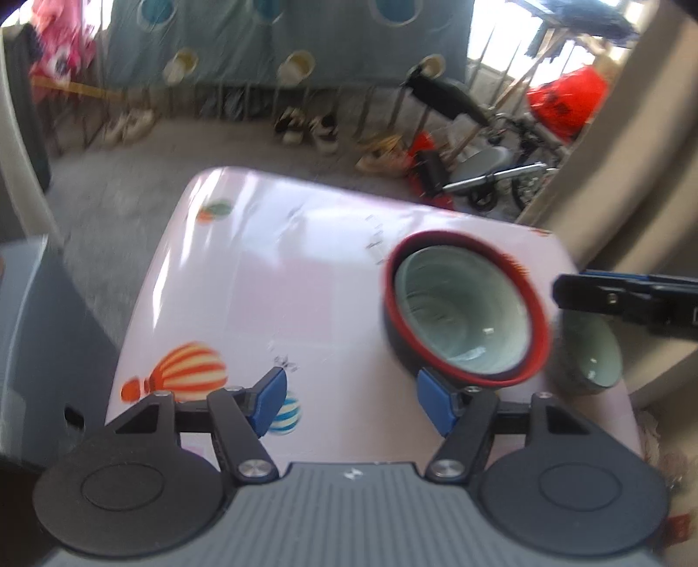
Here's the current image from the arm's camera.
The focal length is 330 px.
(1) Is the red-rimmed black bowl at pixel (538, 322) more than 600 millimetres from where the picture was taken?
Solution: nope
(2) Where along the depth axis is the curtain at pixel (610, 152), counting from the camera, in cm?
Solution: roughly 44.0 centimetres
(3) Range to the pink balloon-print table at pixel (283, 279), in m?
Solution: roughly 0.311 metres
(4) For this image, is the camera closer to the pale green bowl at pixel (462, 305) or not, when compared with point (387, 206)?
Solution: yep
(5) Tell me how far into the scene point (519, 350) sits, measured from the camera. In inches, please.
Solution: roughly 9.4 inches
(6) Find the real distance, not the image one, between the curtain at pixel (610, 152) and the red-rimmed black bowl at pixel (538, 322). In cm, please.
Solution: roughly 50.2 centimetres
